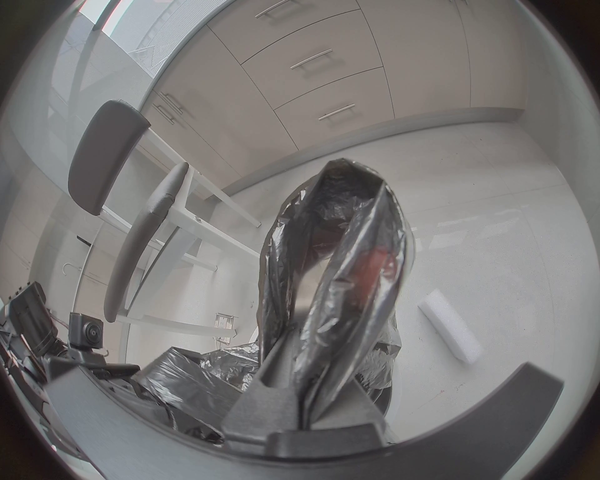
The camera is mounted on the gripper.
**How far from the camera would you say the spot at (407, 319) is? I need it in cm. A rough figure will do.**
33

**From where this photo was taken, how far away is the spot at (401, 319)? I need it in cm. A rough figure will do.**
34

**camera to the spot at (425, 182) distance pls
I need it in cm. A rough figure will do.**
46

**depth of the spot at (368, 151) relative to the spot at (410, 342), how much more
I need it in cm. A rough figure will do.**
35

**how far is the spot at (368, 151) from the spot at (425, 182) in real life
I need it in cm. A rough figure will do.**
31

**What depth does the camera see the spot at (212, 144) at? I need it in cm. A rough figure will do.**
67

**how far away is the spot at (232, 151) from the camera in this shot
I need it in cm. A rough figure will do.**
71

